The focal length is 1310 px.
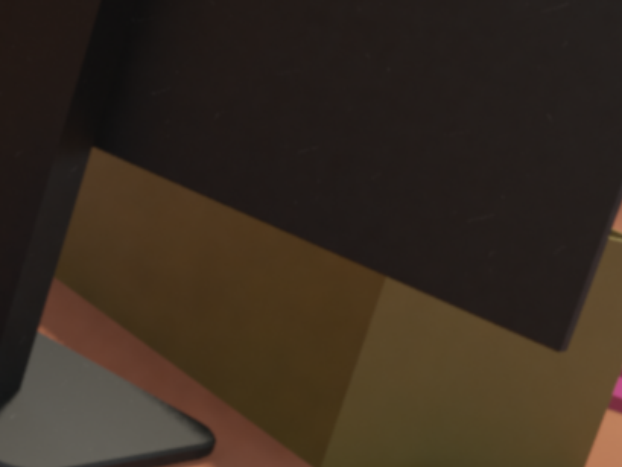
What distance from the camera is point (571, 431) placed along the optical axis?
904 millimetres

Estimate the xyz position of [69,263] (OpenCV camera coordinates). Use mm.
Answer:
(-181, 23, 978)

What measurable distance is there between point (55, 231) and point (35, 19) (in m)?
0.109

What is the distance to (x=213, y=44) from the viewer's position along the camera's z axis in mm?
640

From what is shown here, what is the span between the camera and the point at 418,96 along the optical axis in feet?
1.902

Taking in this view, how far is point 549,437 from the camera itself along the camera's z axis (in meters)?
0.890

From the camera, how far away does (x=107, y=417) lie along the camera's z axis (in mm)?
702

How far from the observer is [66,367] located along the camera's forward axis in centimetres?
76.1

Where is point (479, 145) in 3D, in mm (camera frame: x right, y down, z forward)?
(73, -38, 563)

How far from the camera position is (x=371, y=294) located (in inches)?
29.27

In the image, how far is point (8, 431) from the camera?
0.639 m

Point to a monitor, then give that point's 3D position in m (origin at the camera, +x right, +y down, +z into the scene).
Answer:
(247, 87), at (-0.031, -0.070, 0.628)
